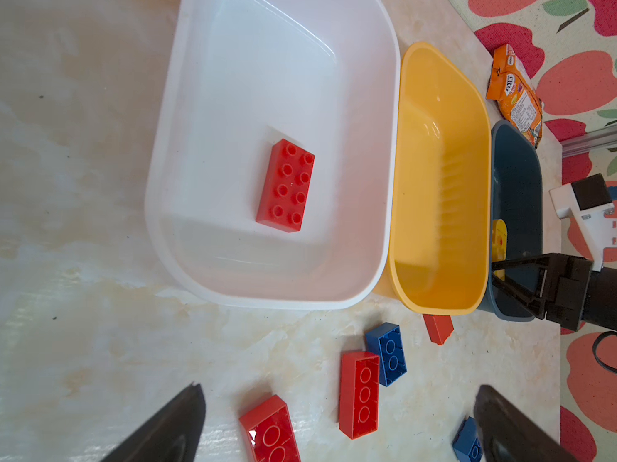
tool tip to the white tub seen at (284, 65), distance please
(Unit: inches) Leave out the unit.

10.0

How far apart sideways are the gripper tips and the blue brick seen at (384, 342), and in what direction, in inches? Leave out the unit. Positive means right.

1.9

How far should I advance the hand so its fingertips are level with the blue brick seen at (384, 342), in inches? Leave out the unit.

5.7

